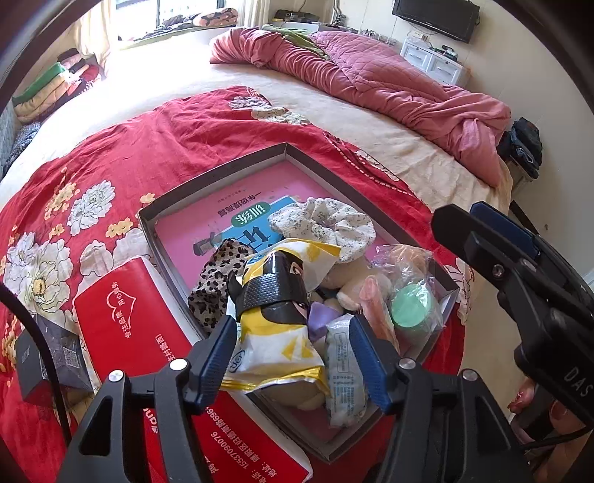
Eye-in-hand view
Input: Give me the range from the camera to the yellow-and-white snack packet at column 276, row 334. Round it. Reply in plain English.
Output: The estimated depth of the yellow-and-white snack packet at column 276, row 334 from the camera is 0.10 metres.
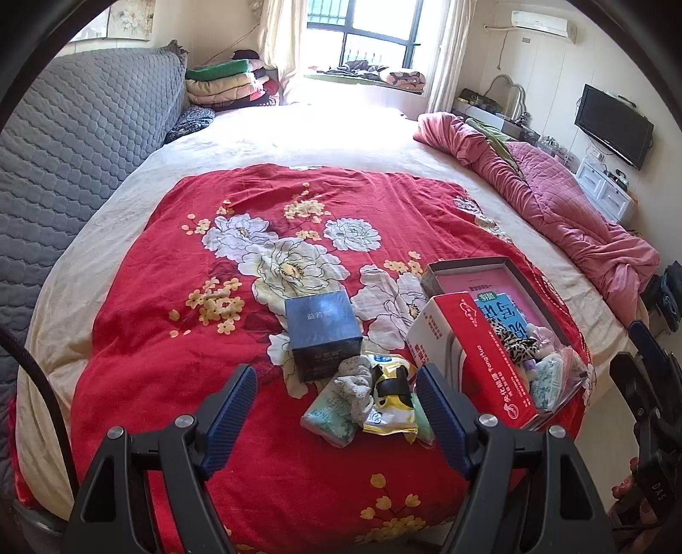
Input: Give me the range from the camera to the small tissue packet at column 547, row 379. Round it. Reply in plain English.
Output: The estimated depth of the small tissue packet at column 547, row 379 from the camera is 0.25 metres.
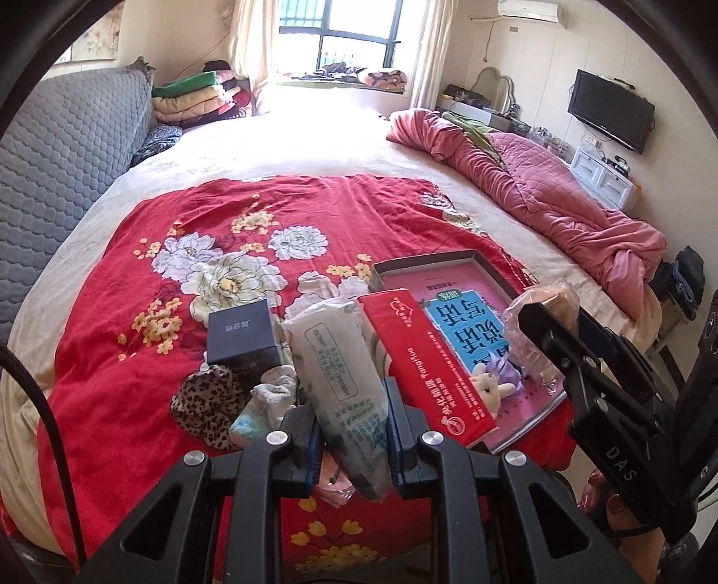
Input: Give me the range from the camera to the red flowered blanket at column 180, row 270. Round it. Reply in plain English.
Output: The estimated depth of the red flowered blanket at column 180, row 270 from the camera is 0.39 metres.
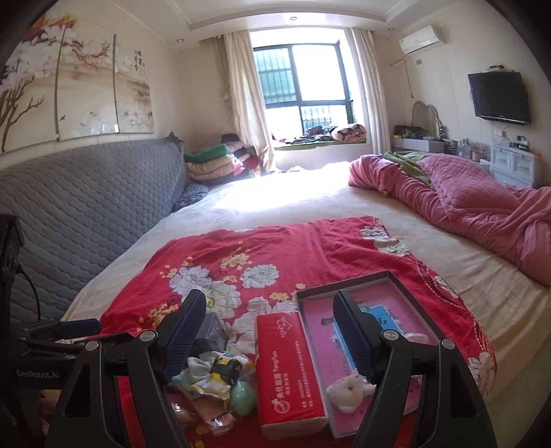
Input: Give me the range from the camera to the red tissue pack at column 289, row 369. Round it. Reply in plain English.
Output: The estimated depth of the red tissue pack at column 289, row 369 from the camera is 0.22 metres.
